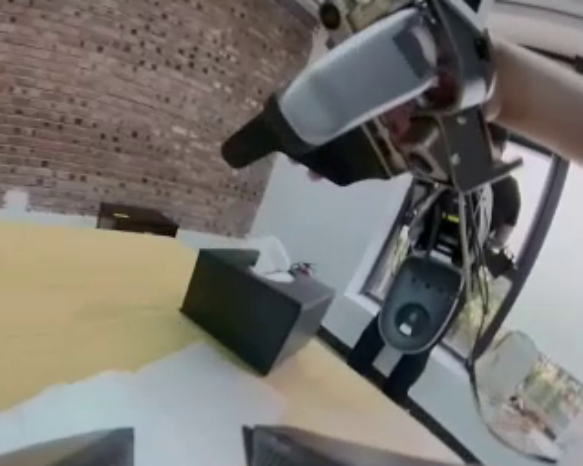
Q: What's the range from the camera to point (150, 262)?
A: 354 millimeters.
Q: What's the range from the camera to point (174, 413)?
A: 133 millimeters.
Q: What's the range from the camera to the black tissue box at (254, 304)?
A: 231 millimeters.
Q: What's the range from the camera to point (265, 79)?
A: 2261 millimeters.
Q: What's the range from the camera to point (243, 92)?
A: 2153 millimeters.
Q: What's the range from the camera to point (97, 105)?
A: 1383 millimeters.
